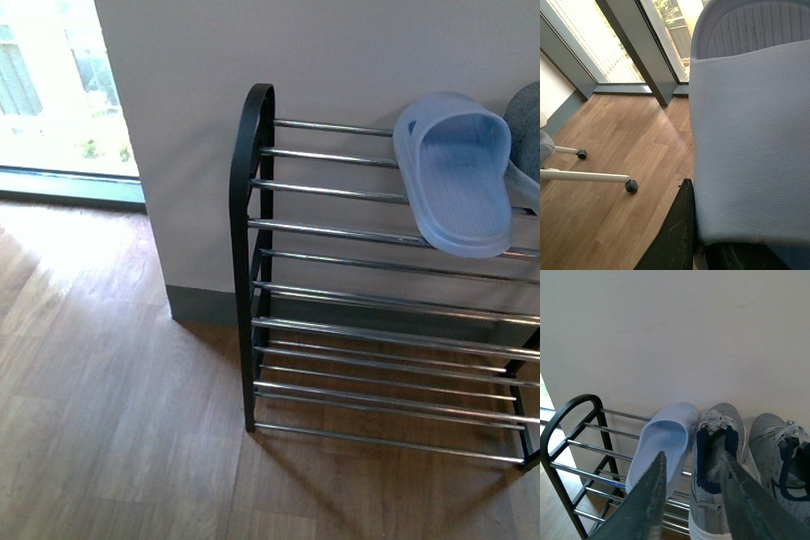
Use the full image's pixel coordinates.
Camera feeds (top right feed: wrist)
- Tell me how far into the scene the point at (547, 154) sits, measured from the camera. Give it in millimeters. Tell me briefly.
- Around 732 mm.
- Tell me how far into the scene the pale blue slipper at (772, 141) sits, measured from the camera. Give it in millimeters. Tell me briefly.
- Around 66 mm.
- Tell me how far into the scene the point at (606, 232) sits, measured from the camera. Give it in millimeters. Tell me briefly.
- Around 893 mm.
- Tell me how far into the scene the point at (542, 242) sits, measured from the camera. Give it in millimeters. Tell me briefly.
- Around 995 mm.
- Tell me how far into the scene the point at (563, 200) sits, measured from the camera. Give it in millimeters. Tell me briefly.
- Around 1123 mm.
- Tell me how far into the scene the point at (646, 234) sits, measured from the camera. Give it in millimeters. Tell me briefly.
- Around 814 mm.
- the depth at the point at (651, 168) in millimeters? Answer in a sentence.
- The depth is 1033 mm.
